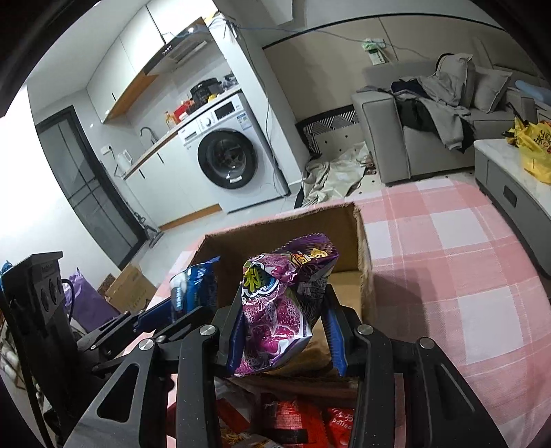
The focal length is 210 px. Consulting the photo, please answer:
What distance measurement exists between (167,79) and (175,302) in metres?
2.913

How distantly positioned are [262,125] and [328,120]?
79.4cm

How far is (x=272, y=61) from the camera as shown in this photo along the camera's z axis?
5.143 ft

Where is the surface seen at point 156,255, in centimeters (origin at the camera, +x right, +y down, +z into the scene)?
(-157.5, 21.0, 221.3)

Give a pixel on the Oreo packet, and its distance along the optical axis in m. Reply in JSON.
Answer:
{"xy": [196, 286], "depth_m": 0.188}

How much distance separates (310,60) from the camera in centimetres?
150.2

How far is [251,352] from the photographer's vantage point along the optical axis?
0.291ft

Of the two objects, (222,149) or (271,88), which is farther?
(222,149)

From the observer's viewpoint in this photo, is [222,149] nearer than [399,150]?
No

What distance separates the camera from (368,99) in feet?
3.531

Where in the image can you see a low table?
(510, 179)

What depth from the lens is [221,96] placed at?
54.44 inches

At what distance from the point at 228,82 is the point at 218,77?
25.65 inches

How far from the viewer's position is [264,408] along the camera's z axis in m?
0.169

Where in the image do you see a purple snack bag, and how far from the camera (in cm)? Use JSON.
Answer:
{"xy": [279, 307], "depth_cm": 9.0}

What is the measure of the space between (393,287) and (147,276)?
7.758 ft

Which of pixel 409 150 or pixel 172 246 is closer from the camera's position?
pixel 409 150

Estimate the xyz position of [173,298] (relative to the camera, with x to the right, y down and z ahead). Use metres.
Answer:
(-0.116, 0.062, 0.190)

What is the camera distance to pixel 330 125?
1942 millimetres

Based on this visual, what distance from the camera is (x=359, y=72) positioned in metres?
1.467
